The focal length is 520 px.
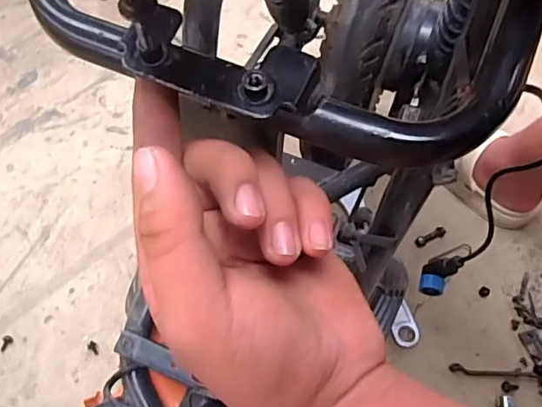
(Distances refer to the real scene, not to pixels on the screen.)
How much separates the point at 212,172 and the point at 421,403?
0.119 meters

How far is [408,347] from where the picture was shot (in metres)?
0.768

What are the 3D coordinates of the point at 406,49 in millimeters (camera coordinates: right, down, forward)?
(163, -185, 659)

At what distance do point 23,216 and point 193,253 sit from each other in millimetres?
788

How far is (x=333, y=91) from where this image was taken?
0.563 meters

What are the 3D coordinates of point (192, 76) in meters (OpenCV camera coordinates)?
(-0.028, -0.045, 0.190)

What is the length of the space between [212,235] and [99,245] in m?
0.685

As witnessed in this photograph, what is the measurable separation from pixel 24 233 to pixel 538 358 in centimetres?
81.7

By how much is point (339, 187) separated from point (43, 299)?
0.520 m

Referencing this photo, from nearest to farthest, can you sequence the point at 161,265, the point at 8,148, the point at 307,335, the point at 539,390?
the point at 161,265, the point at 307,335, the point at 539,390, the point at 8,148

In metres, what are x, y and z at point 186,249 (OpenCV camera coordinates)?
(-0.027, 0.015, 0.167)

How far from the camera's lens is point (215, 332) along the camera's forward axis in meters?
0.167

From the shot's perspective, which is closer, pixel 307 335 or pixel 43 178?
pixel 307 335

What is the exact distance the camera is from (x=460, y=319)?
79.6cm

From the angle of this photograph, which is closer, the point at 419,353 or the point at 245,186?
the point at 245,186

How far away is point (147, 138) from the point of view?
19.9 cm

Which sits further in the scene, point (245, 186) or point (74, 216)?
point (74, 216)

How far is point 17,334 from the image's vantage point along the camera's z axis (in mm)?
774

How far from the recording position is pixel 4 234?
83.9 cm

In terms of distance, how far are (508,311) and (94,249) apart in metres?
0.652

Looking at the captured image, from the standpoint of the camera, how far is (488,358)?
0.765 m

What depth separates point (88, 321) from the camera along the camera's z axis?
780 mm

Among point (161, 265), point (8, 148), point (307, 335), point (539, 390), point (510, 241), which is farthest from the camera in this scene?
point (8, 148)
